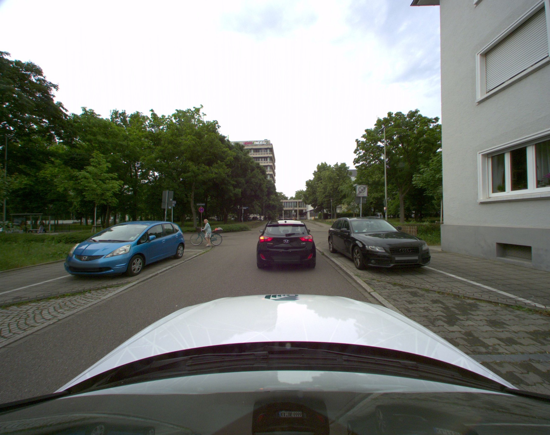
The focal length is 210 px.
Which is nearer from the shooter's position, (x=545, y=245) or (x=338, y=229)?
(x=545, y=245)

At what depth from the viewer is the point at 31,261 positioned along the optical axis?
6.77 metres

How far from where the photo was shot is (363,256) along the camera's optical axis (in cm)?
536

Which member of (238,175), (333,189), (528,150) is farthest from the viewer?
(333,189)

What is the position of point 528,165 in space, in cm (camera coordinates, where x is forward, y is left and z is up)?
(537, -651, 129)

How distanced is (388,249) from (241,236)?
13.7 metres

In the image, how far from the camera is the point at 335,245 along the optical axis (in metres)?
7.69

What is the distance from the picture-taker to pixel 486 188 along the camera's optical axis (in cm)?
645

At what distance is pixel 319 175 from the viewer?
158 ft

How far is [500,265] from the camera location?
5385 millimetres

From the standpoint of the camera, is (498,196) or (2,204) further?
(2,204)

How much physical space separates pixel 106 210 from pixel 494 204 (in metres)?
41.7

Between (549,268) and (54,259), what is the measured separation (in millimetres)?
14585

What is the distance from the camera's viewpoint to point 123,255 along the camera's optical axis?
18.0 ft

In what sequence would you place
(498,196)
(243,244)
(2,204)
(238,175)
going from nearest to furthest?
1. (498,196)
2. (2,204)
3. (243,244)
4. (238,175)

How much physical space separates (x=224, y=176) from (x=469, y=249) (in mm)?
21913

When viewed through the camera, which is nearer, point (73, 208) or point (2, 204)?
point (2, 204)

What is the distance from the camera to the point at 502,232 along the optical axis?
18.9 feet

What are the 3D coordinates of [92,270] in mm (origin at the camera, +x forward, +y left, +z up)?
(5279, 4785, -1360)

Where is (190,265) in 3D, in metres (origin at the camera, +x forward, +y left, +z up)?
(7.23, 3.09, -1.69)

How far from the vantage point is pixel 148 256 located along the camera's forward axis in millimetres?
6407

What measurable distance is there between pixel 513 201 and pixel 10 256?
15183 millimetres

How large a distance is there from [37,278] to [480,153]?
517 inches
